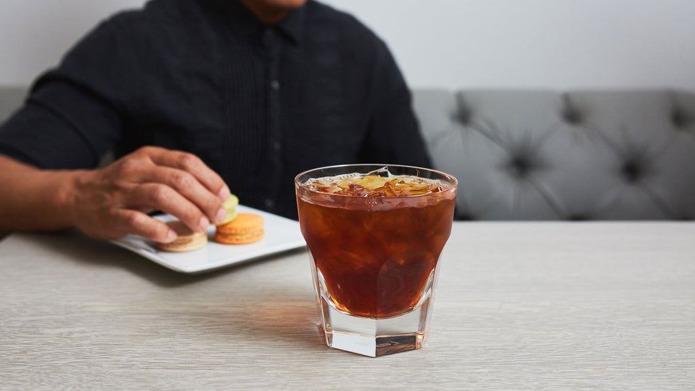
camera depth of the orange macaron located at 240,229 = 581 mm
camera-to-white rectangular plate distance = 564 mm
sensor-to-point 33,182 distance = 666 mm
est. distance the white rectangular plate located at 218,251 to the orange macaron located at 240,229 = 30 mm
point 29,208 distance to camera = 641 mm
